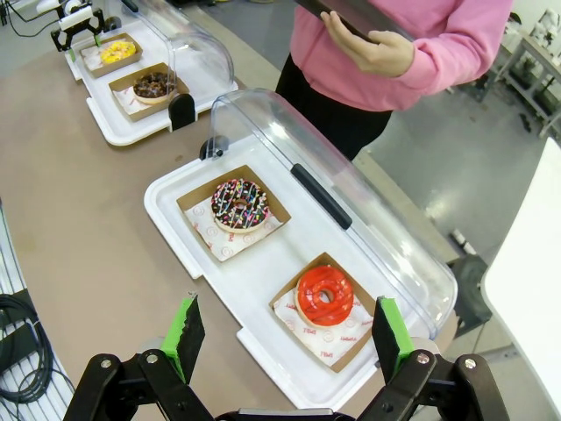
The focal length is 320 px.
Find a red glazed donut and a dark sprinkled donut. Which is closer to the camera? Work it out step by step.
Red glazed donut: pixel (326, 280), depth ≈ 47.1 cm
Dark sprinkled donut: pixel (151, 85), depth ≈ 60.6 cm
Comparison: 47.1 < 60.6
Closer: red glazed donut
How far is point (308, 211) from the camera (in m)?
0.56
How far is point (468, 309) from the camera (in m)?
1.16
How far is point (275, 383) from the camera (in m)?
0.42
